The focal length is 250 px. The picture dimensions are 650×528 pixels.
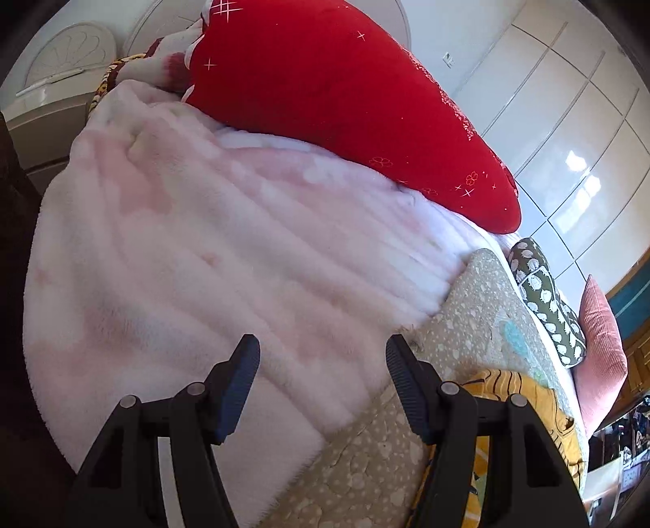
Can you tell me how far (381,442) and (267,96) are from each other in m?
0.375

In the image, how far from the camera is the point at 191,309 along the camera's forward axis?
13.0 cm

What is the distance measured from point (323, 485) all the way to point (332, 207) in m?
0.273

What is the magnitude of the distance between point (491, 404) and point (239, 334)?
13.4 centimetres

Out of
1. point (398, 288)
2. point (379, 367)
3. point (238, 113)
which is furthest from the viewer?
point (238, 113)

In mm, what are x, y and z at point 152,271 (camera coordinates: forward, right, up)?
(125, -102, 1)

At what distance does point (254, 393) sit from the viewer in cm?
12.4

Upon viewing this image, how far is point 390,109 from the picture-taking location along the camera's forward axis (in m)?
0.291

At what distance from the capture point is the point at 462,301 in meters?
0.291

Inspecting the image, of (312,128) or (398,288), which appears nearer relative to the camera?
(398,288)

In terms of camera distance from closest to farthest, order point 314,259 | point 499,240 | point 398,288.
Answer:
point 314,259, point 398,288, point 499,240

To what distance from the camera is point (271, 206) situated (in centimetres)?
21.5

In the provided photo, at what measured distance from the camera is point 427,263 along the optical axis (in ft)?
1.030

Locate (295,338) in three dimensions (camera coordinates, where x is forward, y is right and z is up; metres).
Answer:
(0.160, -0.018, -0.043)

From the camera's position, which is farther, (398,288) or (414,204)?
(414,204)

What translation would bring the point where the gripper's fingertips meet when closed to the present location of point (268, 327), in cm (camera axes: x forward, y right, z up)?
(2.5, -3.4, 0.0)

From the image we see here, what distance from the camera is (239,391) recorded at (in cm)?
8.3

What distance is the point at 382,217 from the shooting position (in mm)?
338

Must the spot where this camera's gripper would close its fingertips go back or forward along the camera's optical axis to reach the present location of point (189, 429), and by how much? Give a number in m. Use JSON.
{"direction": "back", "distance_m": 0.076}

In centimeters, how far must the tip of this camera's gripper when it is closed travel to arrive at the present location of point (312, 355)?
3.4

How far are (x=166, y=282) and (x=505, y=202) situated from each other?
2.308ft

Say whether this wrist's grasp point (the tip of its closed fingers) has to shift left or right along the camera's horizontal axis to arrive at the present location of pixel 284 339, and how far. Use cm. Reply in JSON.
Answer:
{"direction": "left", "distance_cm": 2.4}

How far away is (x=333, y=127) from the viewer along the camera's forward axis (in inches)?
12.30

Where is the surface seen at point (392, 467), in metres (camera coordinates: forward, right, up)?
(0.125, 0.047, -0.129)

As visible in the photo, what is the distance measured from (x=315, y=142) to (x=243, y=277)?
10.56 inches

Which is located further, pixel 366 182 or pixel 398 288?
pixel 366 182

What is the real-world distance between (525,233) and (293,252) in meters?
2.132
